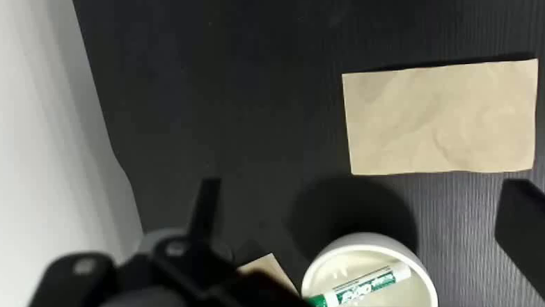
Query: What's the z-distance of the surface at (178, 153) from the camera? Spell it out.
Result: Fifty-five centimetres
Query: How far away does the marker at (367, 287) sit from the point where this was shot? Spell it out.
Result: Fifty-one centimetres
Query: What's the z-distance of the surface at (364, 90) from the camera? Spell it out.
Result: Forty-eight centimetres
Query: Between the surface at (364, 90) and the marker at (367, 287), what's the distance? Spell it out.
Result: Twenty centimetres
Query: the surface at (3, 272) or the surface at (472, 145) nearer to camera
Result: The surface at (472, 145)
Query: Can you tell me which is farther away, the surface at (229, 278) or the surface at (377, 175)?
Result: The surface at (377, 175)
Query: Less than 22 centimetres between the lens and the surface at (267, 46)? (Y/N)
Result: N
